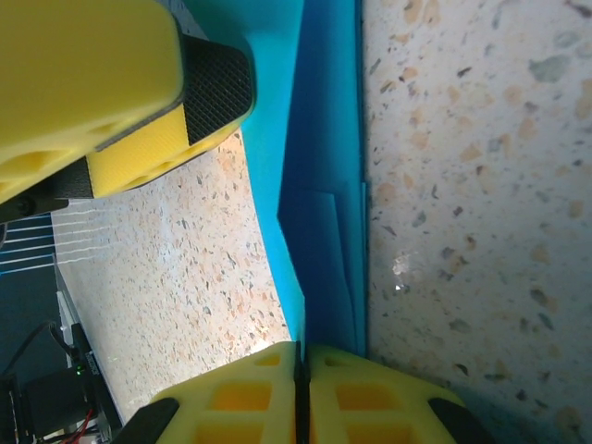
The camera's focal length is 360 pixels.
Where along the depth axis is the spot at (136, 233), counting from the camera? 216 mm
In this picture, how far from the camera is the spot at (388, 114)? 70 mm
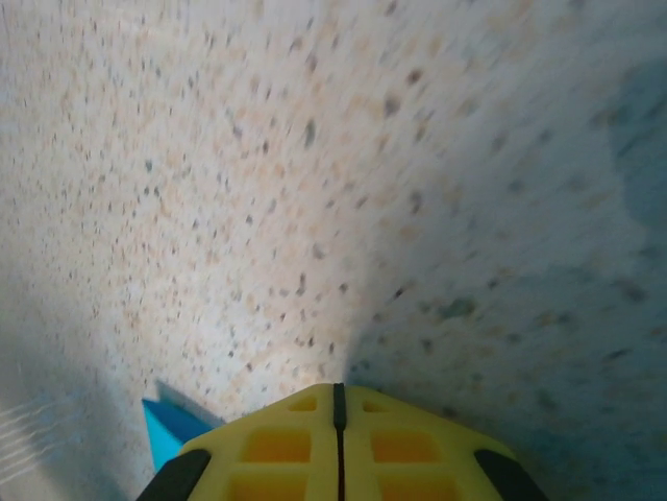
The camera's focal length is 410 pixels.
Where along the depth axis is the spot at (342, 444), counting from the camera? 65 mm
In this picture, how far from the camera is the spot at (197, 72)? 107 mm
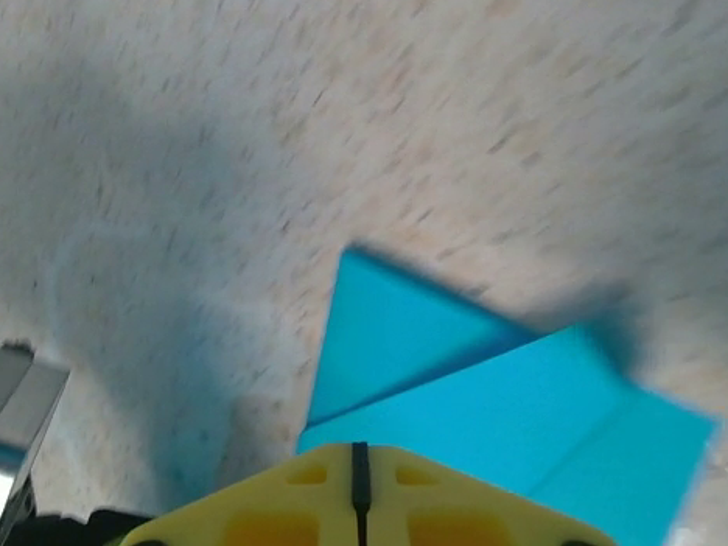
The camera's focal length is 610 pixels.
Where along the depth axis is the spot at (168, 95), counting from the camera? 209 mm
In this picture, how far from the camera is the spot at (464, 119)? 137 mm
